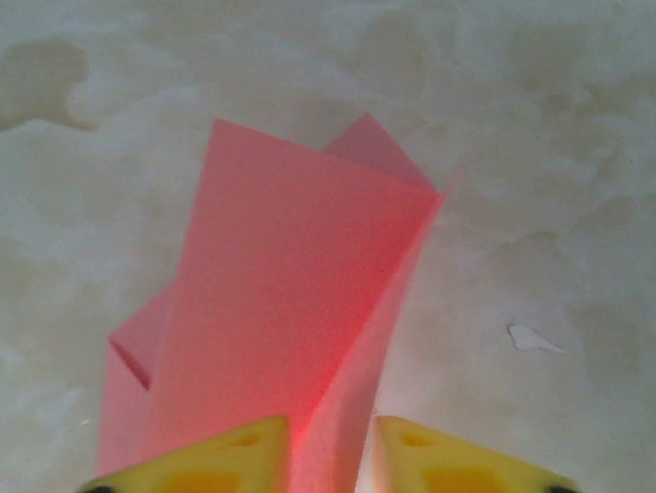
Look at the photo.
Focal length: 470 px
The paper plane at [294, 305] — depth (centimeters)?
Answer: It's about 12.5 centimeters away.
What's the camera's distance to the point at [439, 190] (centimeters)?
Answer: Close to 13.2 centimeters.
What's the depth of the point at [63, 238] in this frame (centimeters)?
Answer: It's about 13.2 centimeters away.
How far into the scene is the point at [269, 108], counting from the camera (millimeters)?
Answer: I'd estimate 135 millimeters.
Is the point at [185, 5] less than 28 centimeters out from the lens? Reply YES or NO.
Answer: YES
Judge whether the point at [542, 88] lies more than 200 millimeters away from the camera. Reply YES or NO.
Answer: NO
